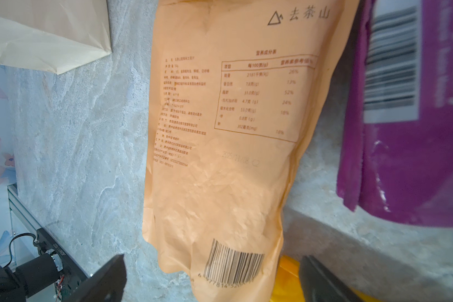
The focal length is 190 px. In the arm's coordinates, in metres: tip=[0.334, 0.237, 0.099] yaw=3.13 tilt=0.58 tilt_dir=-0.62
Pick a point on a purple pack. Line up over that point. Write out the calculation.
Purple pack: at (421, 138)
Where the gripper would land: (245, 229)
Gap right in the picture ≈ 0.078 m
Gap up in the picture ≈ 0.062 m
Picture right, in the arm's axes = (cos(yaw), sin(yaw)) = (cos(3.13), sin(3.13)) = (-1.000, 0.012)
Picture up, in the arm's axes = (-sin(yaw), cos(yaw)) = (-0.012, -1.000)
Move = gap right × picture right + gap up × picture up = 0.078 × (-1.000, 0.012) + 0.062 × (-0.012, -1.000) = (-0.079, -0.061) m
Goal = tip + move = (0.334, 0.237) + (-0.079, -0.061) = (0.255, 0.176) m
Length of the move = √((-0.079)² + (-0.061)²) = 0.100 m
Lined up before moving (within 0.02 m)? 0.100 ≥ 0.02, so no
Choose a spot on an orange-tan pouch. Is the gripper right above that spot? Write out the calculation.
Orange-tan pouch: at (220, 166)
Where the gripper would land: (245, 229)
Gap right in the picture ≈ -0.026 m
Gap up in the picture ≈ 0.038 m
Picture right, in the arm's axes = (cos(yaw), sin(yaw)) = (cos(3.13), sin(3.13)) = (-1.000, 0.012)
Picture up, in the arm's axes = (-sin(yaw), cos(yaw)) = (-0.012, -1.000)
Move = gap right × picture right + gap up × picture up = -0.026 × (-1.000, 0.012) + 0.038 × (-0.012, -1.000) = (0.026, -0.038) m
Goal = tip + move = (0.334, 0.237) + (0.026, -0.038) = (0.360, 0.199) m
Length of the move = √(0.026² + (-0.038)²) = 0.046 m
Lined up (within 0.02 m)? 0.046 ≥ 0.02, so no
